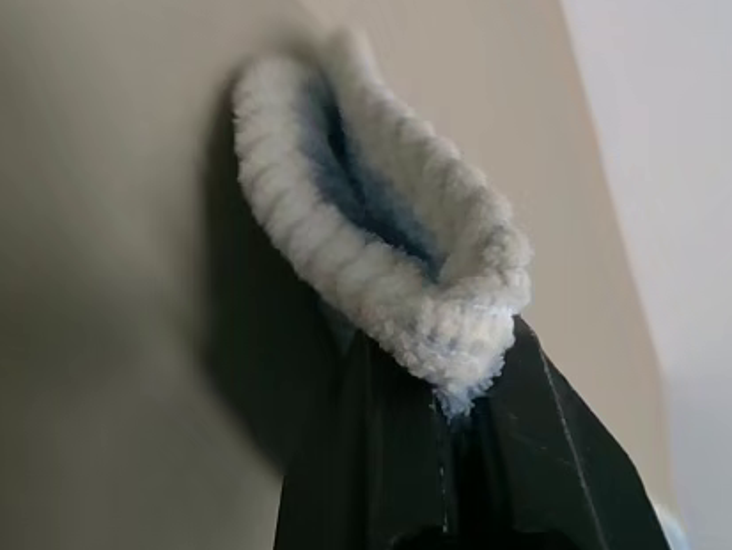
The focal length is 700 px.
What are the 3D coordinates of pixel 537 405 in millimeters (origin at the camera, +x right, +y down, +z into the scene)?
(16, 12, 67)

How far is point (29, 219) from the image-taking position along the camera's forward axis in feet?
0.258

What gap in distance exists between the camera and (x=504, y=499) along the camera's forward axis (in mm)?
61

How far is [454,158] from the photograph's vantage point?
0.089 m

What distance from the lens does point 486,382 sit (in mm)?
67

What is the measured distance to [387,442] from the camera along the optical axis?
6.3 centimetres

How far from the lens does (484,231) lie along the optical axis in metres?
0.076

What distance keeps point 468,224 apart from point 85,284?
0.045m

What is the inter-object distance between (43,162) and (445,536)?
61 mm

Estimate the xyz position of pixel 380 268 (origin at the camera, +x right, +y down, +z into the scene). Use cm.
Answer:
(0.2, -0.1, 7.9)

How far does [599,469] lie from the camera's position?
65mm

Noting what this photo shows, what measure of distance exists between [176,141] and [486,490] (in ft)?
0.214

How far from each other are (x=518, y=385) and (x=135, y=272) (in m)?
0.050

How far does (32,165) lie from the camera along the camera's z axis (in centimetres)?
8.0

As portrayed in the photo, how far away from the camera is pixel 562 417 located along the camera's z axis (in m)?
0.067

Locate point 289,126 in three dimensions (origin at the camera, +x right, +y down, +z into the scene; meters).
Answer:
(-0.011, -0.022, 0.103)
